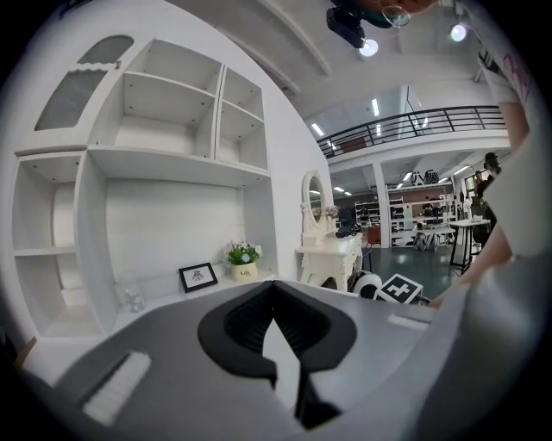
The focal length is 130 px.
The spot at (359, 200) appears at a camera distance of 5.5 m.
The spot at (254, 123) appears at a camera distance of 0.6 m.
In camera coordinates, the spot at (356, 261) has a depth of 1.6 m.
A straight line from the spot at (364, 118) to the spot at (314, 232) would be 5.7 m long.
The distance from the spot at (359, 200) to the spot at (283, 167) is 6.0 m.
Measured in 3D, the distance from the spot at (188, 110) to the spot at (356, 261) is 2.2 m.
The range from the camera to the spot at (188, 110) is 0.4 m.
